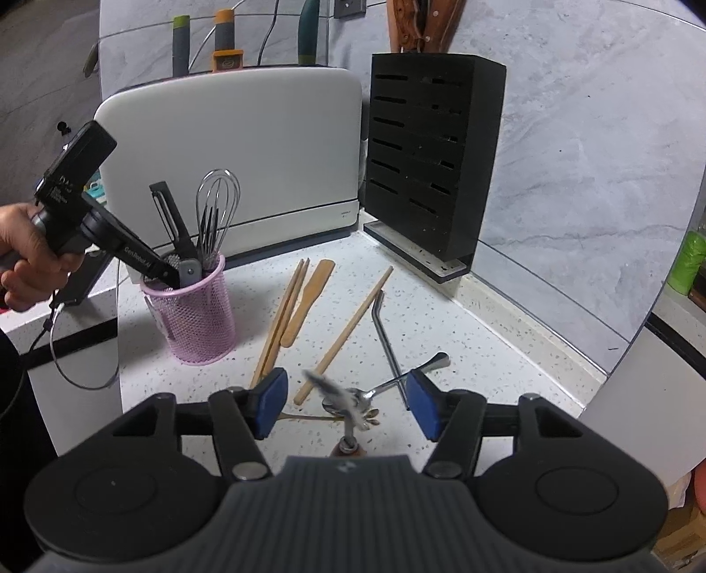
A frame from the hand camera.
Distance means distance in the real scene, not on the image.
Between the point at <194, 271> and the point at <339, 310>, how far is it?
about 179 millimetres
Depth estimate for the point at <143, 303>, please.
about 396 millimetres
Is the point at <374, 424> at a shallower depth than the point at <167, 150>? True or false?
true
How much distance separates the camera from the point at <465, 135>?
about 275 millimetres
